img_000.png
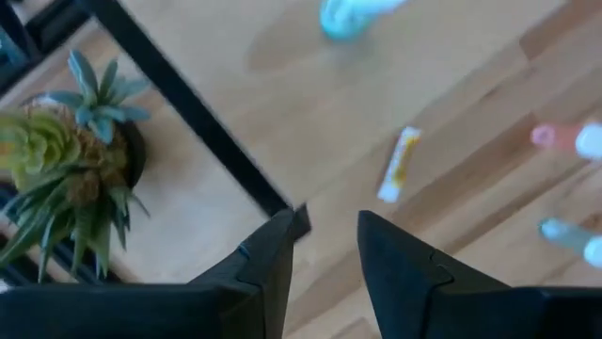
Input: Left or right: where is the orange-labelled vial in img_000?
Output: right
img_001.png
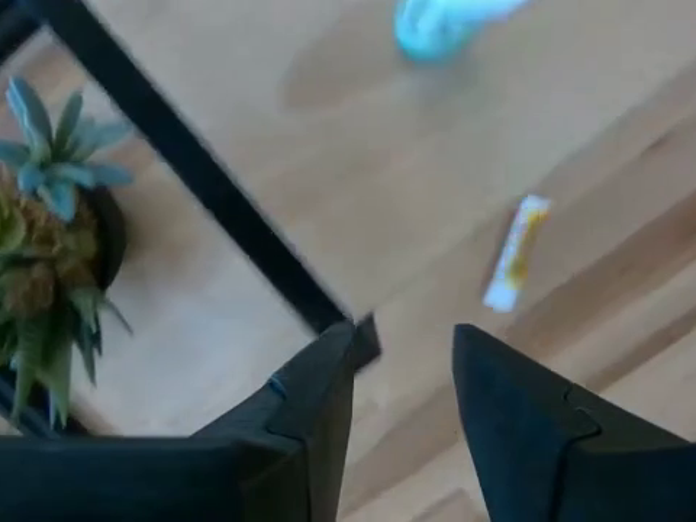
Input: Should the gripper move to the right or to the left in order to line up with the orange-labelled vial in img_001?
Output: right
